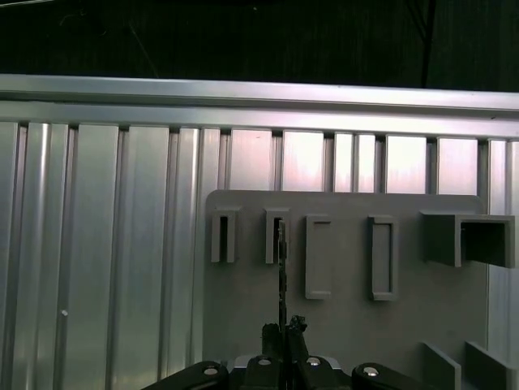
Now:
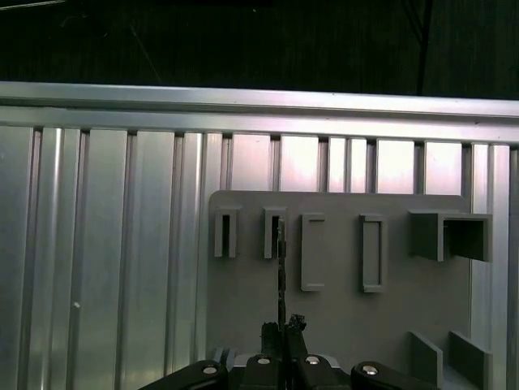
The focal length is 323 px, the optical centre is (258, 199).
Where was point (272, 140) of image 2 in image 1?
[274, 136]
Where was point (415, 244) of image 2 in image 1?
[428, 248]
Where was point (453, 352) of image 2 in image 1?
[469, 364]
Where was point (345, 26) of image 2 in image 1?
[348, 24]
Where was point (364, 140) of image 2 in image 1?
[373, 136]
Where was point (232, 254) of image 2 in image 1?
[230, 259]
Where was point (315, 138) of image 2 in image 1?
[320, 134]
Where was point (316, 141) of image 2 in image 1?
[321, 137]
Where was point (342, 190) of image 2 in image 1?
[349, 190]
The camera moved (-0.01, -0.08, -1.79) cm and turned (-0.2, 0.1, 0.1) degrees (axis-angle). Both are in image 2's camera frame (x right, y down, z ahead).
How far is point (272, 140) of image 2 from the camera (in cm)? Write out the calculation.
Same point in image 1: (274, 136)
Lens distortion: small
With the camera's turn undone = (274, 136) rotated by (0.2, -0.1, -0.1) degrees = (273, 135)
Disparity in y = 135 − 140 = -5 px, too small to triangulate
Depth by eye ≈ 26.5 cm
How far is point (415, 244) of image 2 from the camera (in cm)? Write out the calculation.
Same point in image 1: (428, 248)
Lens distortion: small
With the camera's turn undone = (428, 248) rotated by (0.2, -0.1, -0.1) degrees = (427, 247)
Disparity in x = 427 − 415 = 12 px
Pixels from centre = 427 − 258 = 169 px
Depth = (focal length × move right − pixels from centre × move ahead) / disparity = (323 × (-0.01) − 169 × (-1.79)) / 12 = (-3.23 − (-302.51)) / 12 = 299.28 / 12 = 24.9 cm
